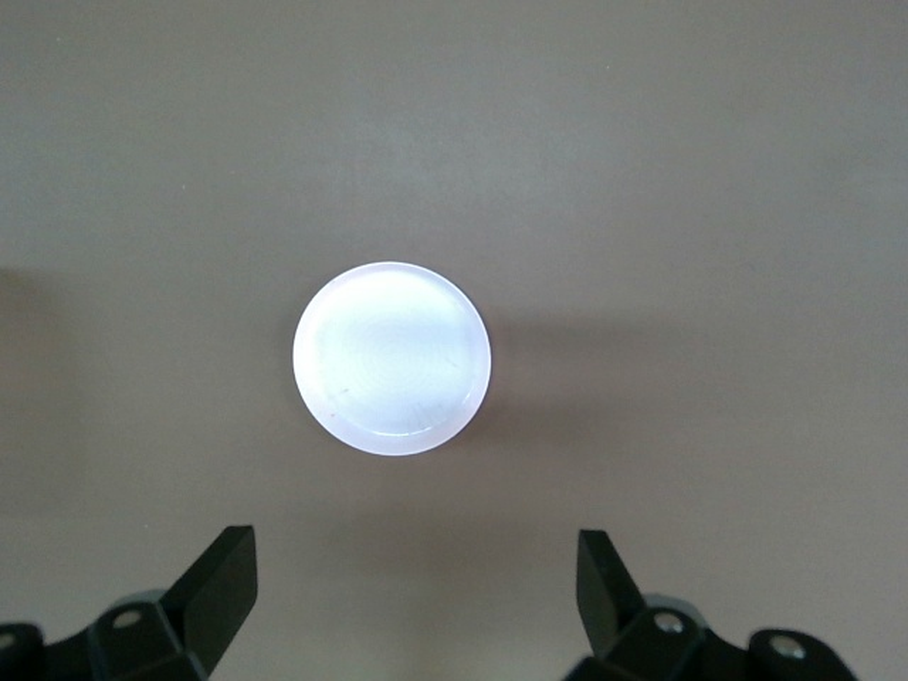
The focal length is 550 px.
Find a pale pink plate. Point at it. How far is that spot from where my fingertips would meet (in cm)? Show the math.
Where the fingertips would meet: pixel (421, 542), depth ≈ 16.4 cm
Pale pink plate: pixel (390, 358), depth ≈ 52.9 cm
Forward = object depth - fingertip depth = 52.9 - 16.4 = 36.5 cm
Right of the fingertips ≈ -5.3 cm
Down from the fingertips ≈ -4.5 cm
Total distance = √(forward² + right² + down²) = √(36.5² + (-5.3)² + (-4.5)²) = 37.2 cm
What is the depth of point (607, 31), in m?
0.476
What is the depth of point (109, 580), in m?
0.578
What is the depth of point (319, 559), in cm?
56.7
